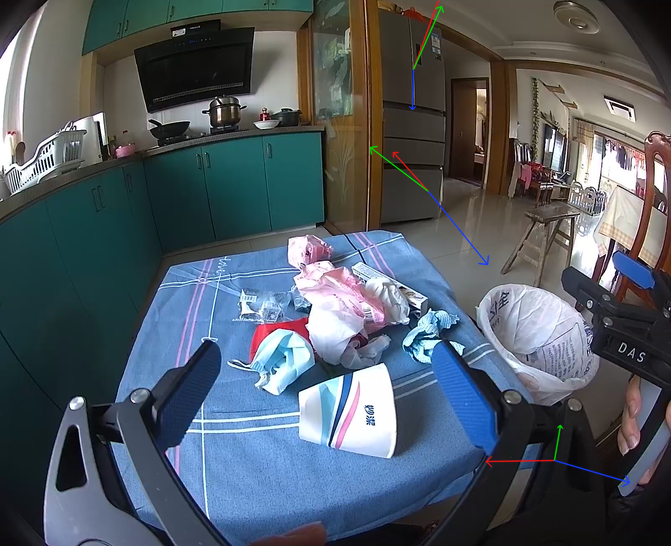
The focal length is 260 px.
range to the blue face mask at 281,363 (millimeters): 259
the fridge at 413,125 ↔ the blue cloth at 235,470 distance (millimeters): 2158
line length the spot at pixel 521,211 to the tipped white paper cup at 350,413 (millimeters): 3690
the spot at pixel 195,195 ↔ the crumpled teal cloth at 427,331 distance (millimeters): 1738
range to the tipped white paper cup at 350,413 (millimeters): 205
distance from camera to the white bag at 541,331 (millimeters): 420
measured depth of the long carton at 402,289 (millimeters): 372
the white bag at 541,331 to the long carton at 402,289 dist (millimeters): 395
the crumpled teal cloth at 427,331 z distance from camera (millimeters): 291
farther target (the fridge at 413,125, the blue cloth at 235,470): fridge
